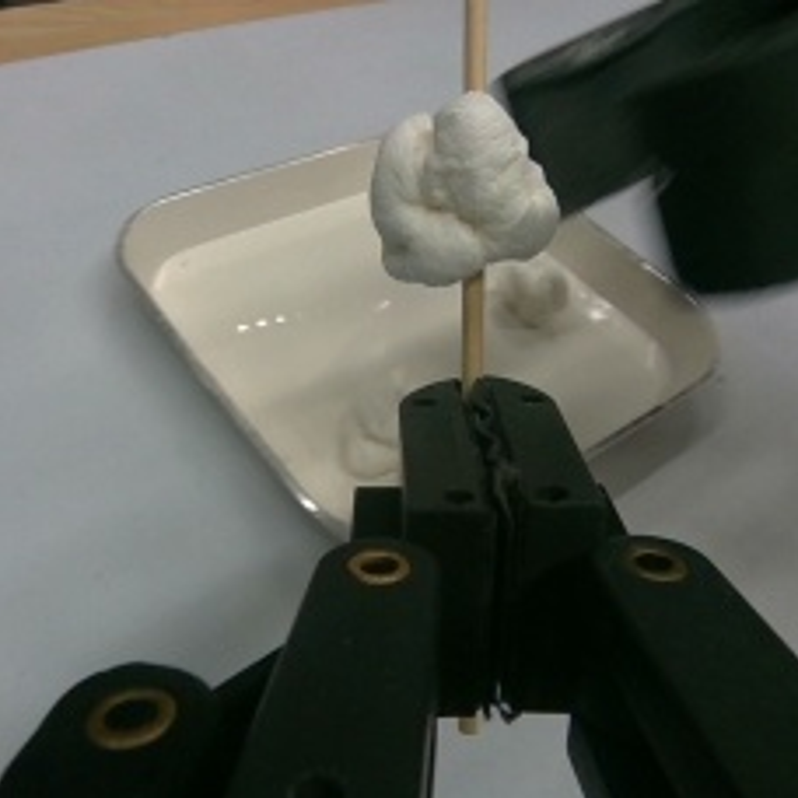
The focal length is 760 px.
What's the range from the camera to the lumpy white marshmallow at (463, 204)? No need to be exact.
About 115 mm

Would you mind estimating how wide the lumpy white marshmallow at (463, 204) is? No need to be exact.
About 27 mm

